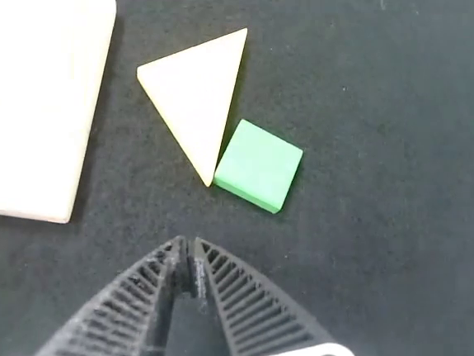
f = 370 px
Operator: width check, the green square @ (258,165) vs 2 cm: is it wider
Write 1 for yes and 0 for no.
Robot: 1
